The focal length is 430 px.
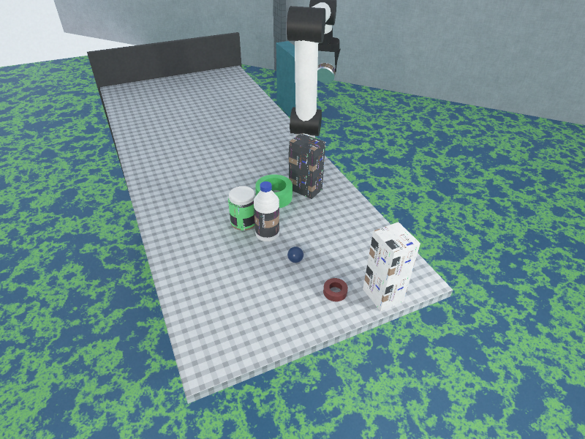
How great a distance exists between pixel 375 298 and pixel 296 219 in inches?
14.33

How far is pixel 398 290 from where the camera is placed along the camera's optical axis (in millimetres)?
989

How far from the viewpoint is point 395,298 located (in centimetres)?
100.9

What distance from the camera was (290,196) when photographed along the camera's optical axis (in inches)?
51.64

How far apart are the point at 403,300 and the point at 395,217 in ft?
5.497

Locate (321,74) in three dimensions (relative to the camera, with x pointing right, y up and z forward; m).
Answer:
(0.123, 0.620, 1.821)

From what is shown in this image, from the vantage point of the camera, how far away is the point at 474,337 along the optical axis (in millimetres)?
1998

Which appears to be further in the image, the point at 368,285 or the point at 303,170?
the point at 303,170

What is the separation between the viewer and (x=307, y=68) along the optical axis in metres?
1.227

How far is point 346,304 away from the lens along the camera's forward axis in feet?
3.376

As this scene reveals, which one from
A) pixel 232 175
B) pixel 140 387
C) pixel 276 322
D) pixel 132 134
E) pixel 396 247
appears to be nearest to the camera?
pixel 396 247

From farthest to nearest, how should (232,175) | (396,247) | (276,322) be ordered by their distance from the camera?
1. (232,175)
2. (276,322)
3. (396,247)

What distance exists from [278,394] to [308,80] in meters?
1.258

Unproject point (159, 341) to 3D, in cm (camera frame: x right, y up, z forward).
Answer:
(-61.5, -56.1, 196.5)

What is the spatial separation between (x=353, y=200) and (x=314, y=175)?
0.510ft

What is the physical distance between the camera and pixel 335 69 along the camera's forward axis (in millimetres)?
1797

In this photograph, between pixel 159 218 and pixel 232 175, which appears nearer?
pixel 159 218

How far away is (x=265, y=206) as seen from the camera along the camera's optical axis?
111.3cm

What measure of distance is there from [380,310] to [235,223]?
465mm

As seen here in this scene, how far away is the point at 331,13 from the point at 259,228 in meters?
0.899

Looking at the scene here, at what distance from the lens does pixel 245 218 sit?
118.8 centimetres

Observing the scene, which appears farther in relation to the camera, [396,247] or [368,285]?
[368,285]

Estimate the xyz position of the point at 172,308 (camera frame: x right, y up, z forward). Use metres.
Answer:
(-0.284, -0.211, 1.014)
